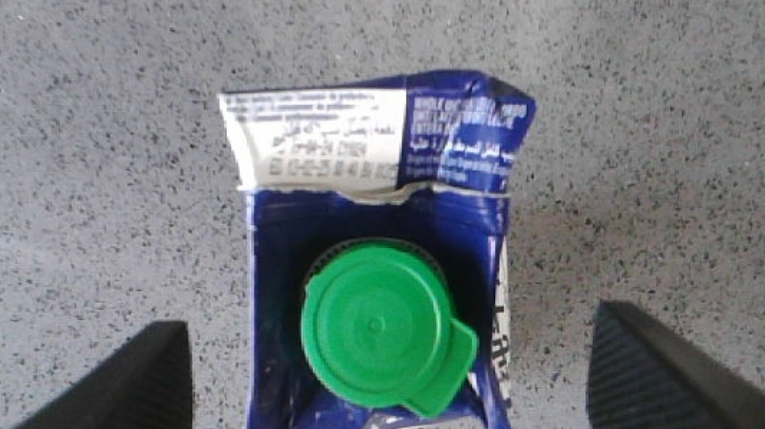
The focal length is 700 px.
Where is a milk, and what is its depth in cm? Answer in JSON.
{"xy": [383, 171], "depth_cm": 15.0}
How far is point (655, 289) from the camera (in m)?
0.335
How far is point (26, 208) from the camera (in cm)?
34.9
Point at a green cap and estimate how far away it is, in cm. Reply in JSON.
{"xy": [378, 326], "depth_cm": 14.1}
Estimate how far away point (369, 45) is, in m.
0.366
